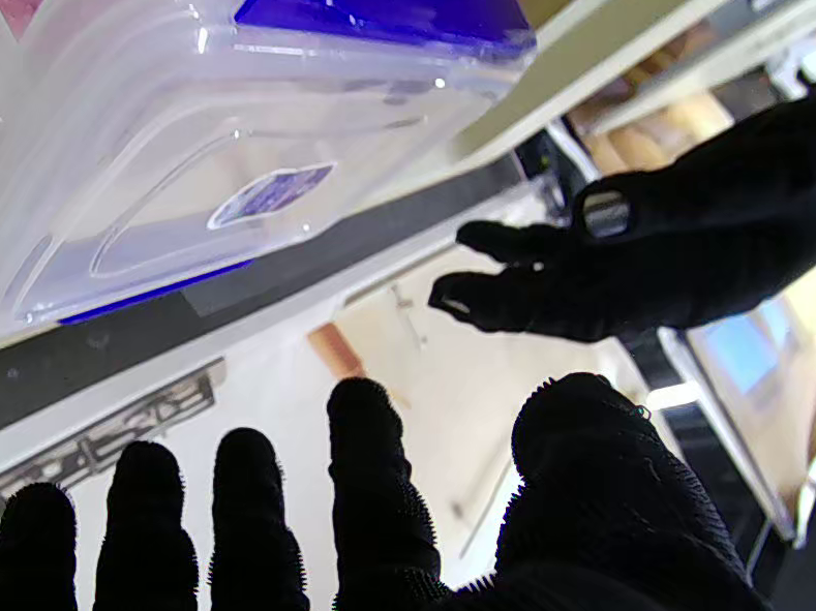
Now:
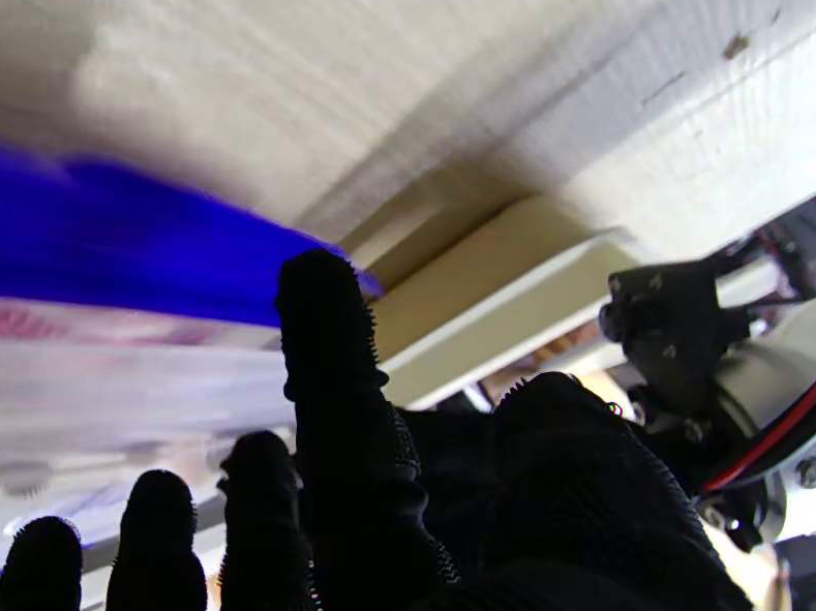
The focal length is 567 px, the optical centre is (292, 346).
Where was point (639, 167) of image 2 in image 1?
out of view
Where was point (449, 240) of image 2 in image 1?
out of view
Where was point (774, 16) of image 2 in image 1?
out of view
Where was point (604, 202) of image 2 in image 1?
out of view
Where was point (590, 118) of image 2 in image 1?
out of view
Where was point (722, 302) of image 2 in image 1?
out of view
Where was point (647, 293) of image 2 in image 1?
out of view
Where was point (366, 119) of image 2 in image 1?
out of view
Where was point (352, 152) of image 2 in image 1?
out of view
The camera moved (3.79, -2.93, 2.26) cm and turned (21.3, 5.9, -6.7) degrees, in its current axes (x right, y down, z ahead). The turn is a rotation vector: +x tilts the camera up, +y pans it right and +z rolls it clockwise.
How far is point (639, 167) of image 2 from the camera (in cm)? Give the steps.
Match in image 1: out of view, so can't triangulate
Estimated depth ≈ 32.1 cm
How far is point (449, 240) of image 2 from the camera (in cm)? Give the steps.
Match in image 1: out of view, so can't triangulate
Estimated depth ≈ 30.0 cm
